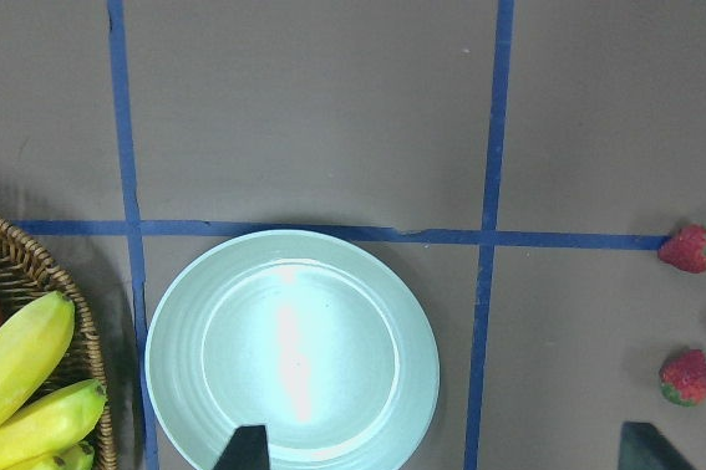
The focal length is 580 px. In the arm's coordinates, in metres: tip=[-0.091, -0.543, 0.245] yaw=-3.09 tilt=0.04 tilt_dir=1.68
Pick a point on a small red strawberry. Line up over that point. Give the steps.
Small red strawberry: at (694, 249)
Where the gripper would land: (424, 267)
Error right in the picture ~ 0.167 m
Error up in the picture ~ 0.013 m
Picture right, in the arm's axes = (cos(yaw), sin(yaw)) = (cos(-3.09), sin(-3.09)) = (-0.999, -0.052)
Picture up, in the arm's axes = (-sin(yaw), cos(yaw)) = (0.052, -0.999)
Move = error right * picture right + error up * picture up = 0.167 * (-0.999, -0.052) + 0.013 * (0.052, -0.999) = (-0.166, -0.022) m
New position = tip + move = (-0.091, -0.543) + (-0.166, -0.022) = (-0.257, -0.565) m
Distance to move = sqrt((-0.166)**2 + (-0.022)**2) = 0.167 m
Lined up to begin with (within 0.02 m)? 0.167 >= 0.02, so no
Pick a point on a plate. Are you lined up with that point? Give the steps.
Plate: at (289, 332)
Where the gripper would land: (424, 267)
Error right in the picture ~ -0.094 m
Error up in the picture ~ -0.042 m
Picture right, in the arm's axes = (cos(yaw), sin(yaw)) = (cos(-3.09), sin(-3.09)) = (-0.999, -0.052)
Picture up, in the arm's axes = (-sin(yaw), cos(yaw)) = (0.052, -0.999)
Move = error right * picture right + error up * picture up = -0.094 * (-0.999, -0.052) + (-0.042) * (0.052, -0.999) = (0.092, 0.047) m
New position = tip + move = (-0.091, -0.543) + (0.092, 0.047) = (0.001, -0.496) m
Distance to move = sqrt(0.092**2 + 0.047**2) = 0.103 m
Lined up (within 0.02 m)? 0.103 >= 0.02, so no
